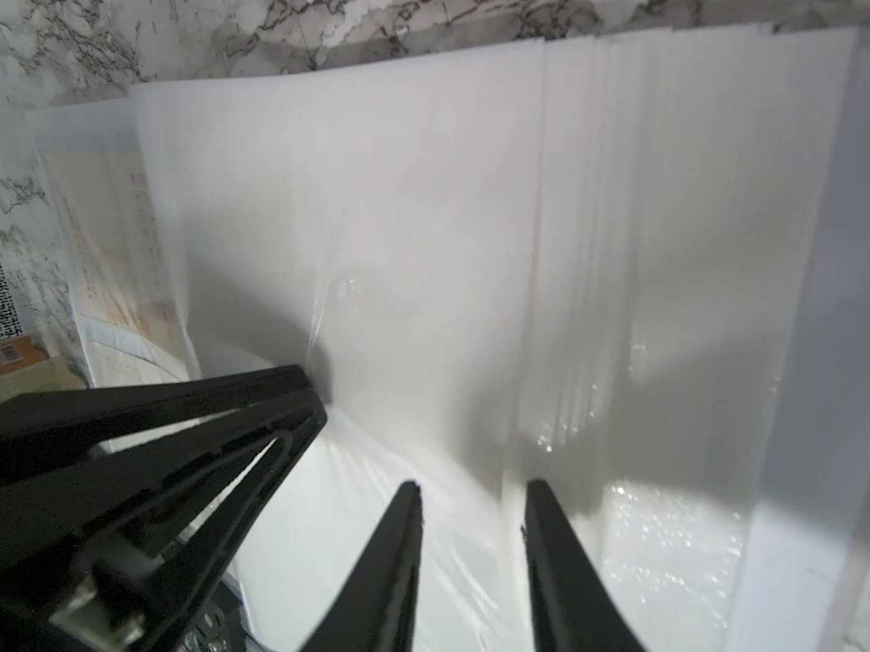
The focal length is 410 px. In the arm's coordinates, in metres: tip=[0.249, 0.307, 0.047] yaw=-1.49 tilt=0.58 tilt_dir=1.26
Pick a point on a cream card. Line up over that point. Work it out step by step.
Cream card: at (110, 249)
Going straight down, the gripper lands at: (525, 446)
Offset right in the picture ≈ -0.260 m
Offset up in the picture ≈ 0.026 m
Picture right, in the arm's axes = (cos(yaw), sin(yaw)) = (cos(-1.49), sin(-1.49)) = (0.081, -0.997)
Picture up, in the arm's axes = (-sin(yaw), cos(yaw)) = (0.997, 0.081)
Move = offset right · picture right + offset up · picture up = -0.260 · (0.081, -0.997) + 0.026 · (0.997, 0.081) = (0.005, 0.261) m
Goal = tip + move = (0.249, 0.307) + (0.005, 0.261) = (0.254, 0.568) m
Distance to move = √(0.005² + 0.261²) = 0.261 m
Lined up before moving (within 0.02 m)? 0.261 ≥ 0.02, so no
